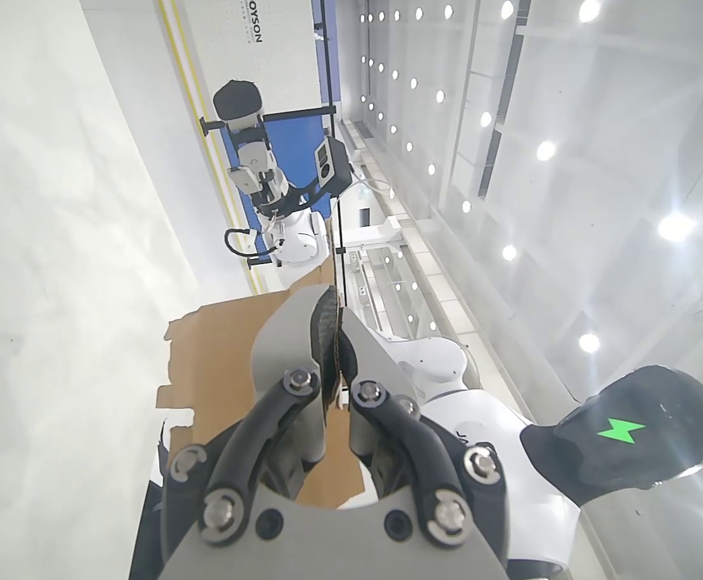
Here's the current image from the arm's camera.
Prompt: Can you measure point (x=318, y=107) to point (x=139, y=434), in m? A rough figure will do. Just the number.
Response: 2.9

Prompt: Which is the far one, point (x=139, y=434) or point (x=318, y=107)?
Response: point (x=318, y=107)

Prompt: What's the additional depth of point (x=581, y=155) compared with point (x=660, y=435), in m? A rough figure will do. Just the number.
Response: 3.3

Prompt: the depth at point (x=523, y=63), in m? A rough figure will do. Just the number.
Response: 4.1

